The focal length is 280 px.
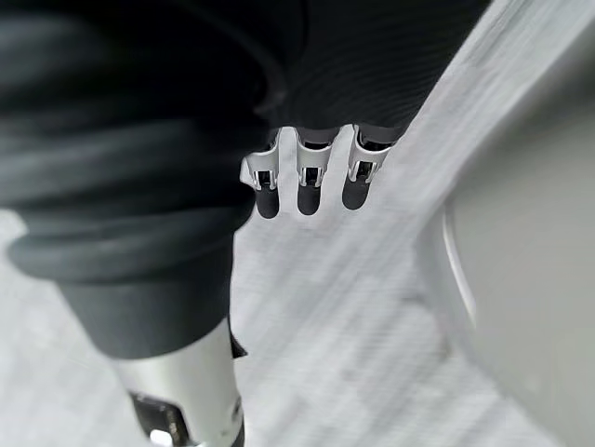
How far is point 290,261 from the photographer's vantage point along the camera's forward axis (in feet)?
2.298

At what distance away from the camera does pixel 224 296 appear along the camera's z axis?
65mm

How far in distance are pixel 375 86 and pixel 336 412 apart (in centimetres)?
69.1

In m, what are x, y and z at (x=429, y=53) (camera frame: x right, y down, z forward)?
(0.032, -0.042, 0.064)

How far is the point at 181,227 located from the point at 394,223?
595mm

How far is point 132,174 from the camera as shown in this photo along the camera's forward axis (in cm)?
4.2

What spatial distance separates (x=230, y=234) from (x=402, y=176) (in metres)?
0.604

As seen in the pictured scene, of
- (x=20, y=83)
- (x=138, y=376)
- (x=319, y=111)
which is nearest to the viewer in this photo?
(x=20, y=83)

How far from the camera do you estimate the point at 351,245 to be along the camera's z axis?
0.630 metres

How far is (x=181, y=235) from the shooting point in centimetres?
5.0

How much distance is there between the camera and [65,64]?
3.0 centimetres

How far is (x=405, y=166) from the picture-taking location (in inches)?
23.38

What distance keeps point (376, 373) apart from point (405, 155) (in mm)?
458

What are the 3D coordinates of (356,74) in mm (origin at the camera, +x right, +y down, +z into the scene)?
(15, -36, 62)

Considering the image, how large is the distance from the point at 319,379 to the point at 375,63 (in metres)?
0.683

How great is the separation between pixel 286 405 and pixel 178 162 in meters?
0.749

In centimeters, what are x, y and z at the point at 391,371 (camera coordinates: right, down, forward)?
(20.6, 27.3, 56.7)

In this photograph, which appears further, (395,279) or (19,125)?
(395,279)

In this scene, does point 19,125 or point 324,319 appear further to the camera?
point 324,319

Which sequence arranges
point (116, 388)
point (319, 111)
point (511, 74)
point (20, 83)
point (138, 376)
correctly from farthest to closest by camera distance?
point (116, 388), point (511, 74), point (319, 111), point (138, 376), point (20, 83)

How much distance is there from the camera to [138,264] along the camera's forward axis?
4.9 cm

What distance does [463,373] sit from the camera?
1.669 ft

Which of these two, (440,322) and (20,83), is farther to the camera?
(440,322)
